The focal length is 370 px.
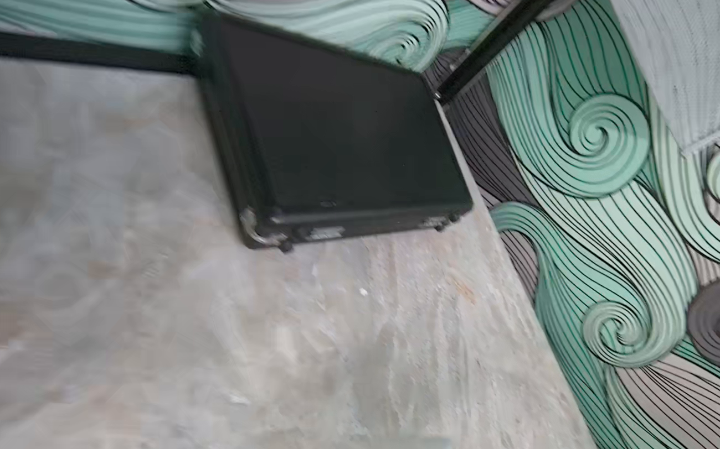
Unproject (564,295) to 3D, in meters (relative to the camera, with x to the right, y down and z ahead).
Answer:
(0.368, 0.119, 0.614)

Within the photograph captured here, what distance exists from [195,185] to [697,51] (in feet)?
1.82

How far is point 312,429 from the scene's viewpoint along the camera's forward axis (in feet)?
1.08

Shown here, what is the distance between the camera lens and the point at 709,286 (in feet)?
1.50

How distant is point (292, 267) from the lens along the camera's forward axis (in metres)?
0.39

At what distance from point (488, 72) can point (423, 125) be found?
248mm

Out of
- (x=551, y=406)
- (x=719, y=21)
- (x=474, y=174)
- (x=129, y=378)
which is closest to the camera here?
(x=129, y=378)

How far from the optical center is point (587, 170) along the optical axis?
0.56m

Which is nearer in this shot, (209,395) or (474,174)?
(209,395)

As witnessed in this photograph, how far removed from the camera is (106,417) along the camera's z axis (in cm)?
27.0

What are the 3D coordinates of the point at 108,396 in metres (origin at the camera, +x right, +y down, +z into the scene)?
(-0.169, 0.112, 0.275)

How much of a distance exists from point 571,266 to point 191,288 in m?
0.57

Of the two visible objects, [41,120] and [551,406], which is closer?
[41,120]

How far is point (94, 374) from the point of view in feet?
0.91

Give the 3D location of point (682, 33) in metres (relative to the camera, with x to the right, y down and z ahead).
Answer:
(0.373, -0.208, 0.400)

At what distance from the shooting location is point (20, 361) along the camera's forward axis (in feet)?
0.86

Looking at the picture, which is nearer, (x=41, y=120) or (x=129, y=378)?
(x=129, y=378)

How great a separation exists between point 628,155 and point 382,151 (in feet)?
1.25

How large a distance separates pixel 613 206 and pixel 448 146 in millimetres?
284

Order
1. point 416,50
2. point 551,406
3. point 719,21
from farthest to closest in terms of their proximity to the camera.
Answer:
point 416,50
point 551,406
point 719,21

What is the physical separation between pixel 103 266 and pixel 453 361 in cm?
36.3

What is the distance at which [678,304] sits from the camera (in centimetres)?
48.8

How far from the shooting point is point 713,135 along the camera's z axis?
0.38m
